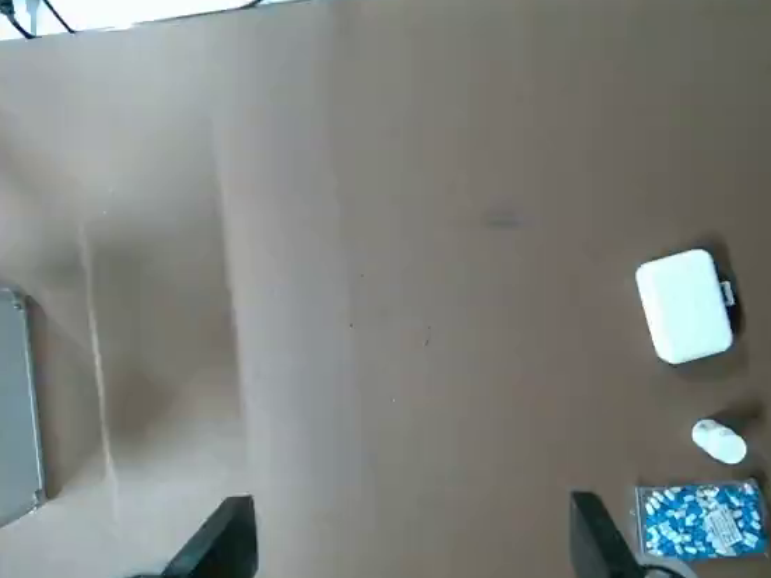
> How wide is the blue pill packet near (694, 522), for grasping purposes (centimeters)? Round it. Just the number.
8
> What distance is the small white bottle near (711, 435) from the camera at (centimeters)? Round it. Just the number.
55
> how big is the blue pill packet near (694, 522) lengthwise
Report lengths in centimeters. Round it. Just the number.
13
> How far is the small white bottle near (711, 435) to the blue pill packet near (694, 522) (centimeters)? Round it. Just the number.
10
